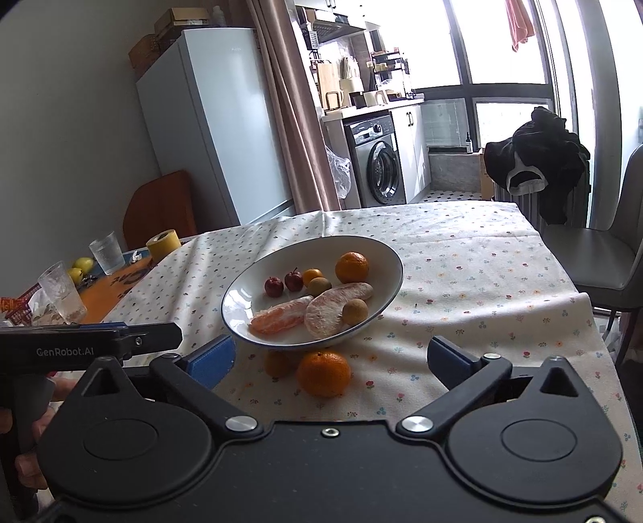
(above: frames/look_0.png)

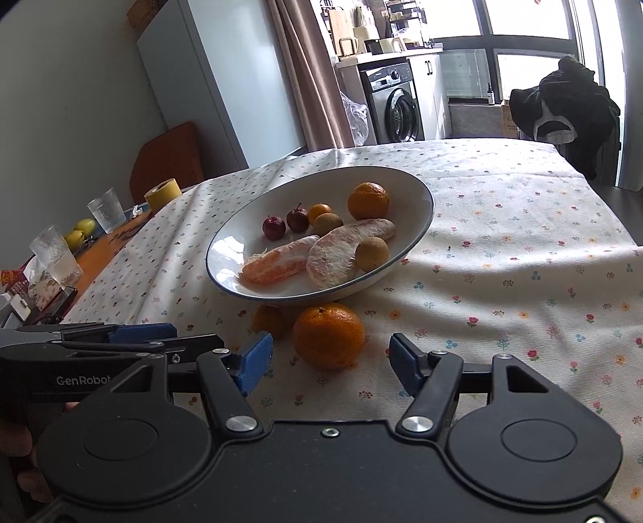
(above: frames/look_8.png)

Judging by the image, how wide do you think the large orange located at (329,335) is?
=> 4.1 centimeters
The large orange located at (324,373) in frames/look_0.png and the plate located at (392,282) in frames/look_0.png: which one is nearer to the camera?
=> the large orange
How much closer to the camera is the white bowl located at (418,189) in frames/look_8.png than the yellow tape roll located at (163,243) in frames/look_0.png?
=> 35.0 centimeters
